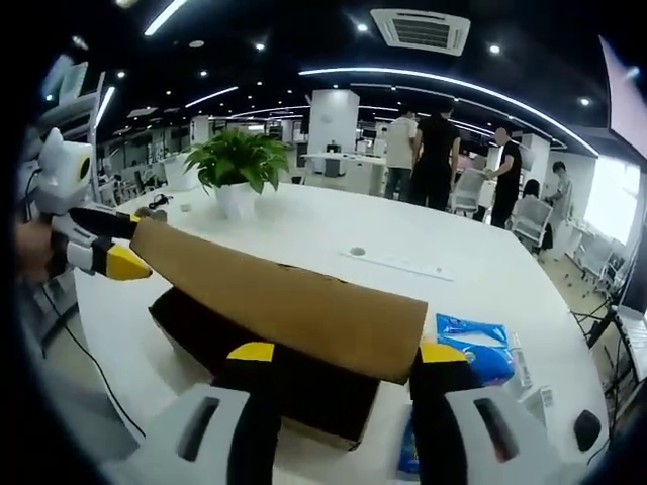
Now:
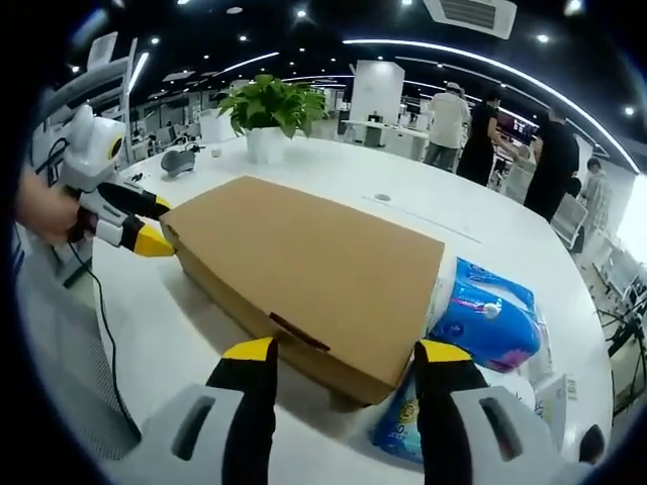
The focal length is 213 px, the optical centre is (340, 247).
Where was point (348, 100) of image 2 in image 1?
[305, 131]
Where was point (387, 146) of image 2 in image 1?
[347, 174]
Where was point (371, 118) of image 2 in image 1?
[329, 149]
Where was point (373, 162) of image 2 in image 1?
[341, 206]
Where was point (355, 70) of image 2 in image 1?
[311, 100]
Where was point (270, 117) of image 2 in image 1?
[238, 174]
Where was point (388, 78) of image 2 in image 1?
[344, 106]
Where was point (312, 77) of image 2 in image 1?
[270, 109]
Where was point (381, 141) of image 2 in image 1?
[340, 171]
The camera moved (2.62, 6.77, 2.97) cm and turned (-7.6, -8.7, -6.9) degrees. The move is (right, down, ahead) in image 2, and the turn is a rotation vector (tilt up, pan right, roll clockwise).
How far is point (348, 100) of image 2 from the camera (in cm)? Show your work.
In image 1: (305, 131)
Lens distortion: too large to triangulate
Depth by eye: about 491.0 cm
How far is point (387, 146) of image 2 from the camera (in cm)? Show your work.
In image 1: (347, 174)
Lens distortion: too large to triangulate
Depth by eye: about 291.8 cm
